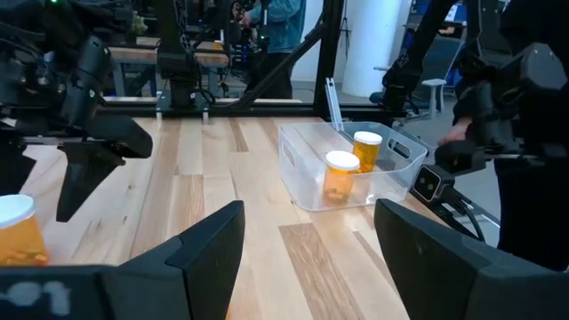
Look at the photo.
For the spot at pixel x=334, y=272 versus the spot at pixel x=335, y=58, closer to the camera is the spot at pixel x=334, y=272.
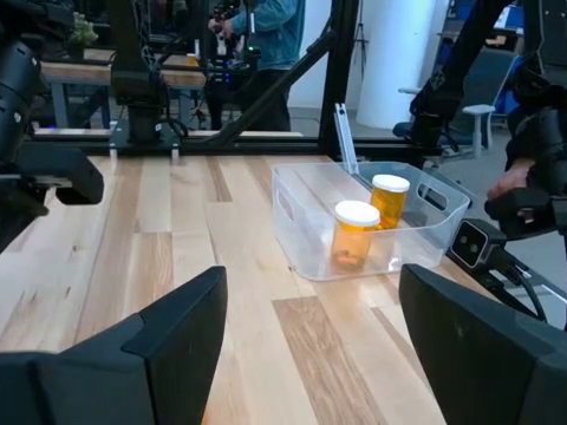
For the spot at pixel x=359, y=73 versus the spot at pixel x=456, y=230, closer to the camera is the spot at pixel x=456, y=230.
